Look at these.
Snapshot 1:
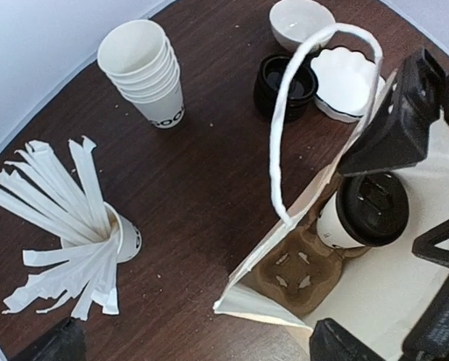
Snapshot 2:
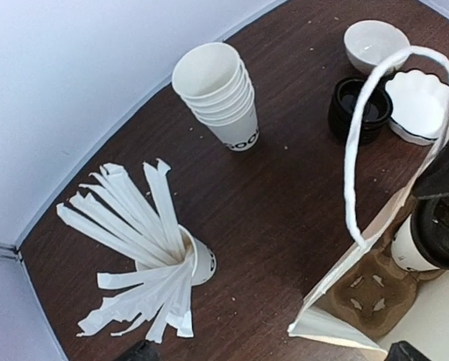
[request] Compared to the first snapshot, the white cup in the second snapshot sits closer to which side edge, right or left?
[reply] right
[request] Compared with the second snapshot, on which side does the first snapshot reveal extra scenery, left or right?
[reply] right
